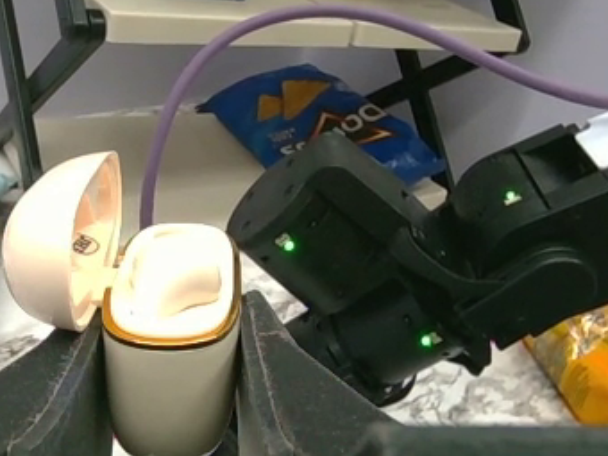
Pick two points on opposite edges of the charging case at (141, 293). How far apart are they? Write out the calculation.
Actual span ≈ 5.2 cm
Opposite edges: (50, 170), (230, 415)
Span in pixels = √((230 - 50)² + (415 - 170)²) = 304 px
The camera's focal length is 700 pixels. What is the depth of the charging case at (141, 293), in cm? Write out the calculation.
Depth = focal length · actual span / span in pixels = 700 · 5.2 / 304 = 12.0 cm
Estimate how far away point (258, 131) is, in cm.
84.2
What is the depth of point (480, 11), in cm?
81.6
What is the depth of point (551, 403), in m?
0.607
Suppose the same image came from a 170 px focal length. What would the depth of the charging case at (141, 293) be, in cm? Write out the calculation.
Depth = focal length · actual span / span in pixels = 170 · 5.2 / 304 = 2.9 cm
